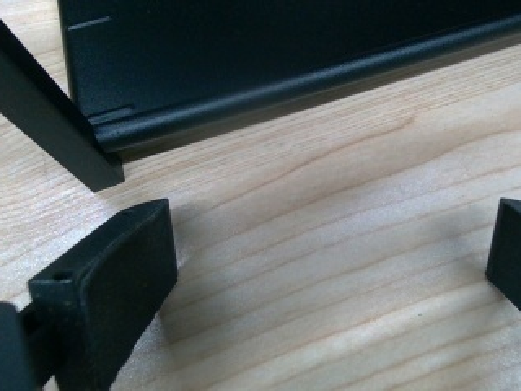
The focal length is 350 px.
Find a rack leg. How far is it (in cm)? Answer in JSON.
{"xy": [35, 106], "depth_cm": 8.7}
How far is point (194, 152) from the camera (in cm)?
13.5
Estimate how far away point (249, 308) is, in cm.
11.2
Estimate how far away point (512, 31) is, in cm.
14.2
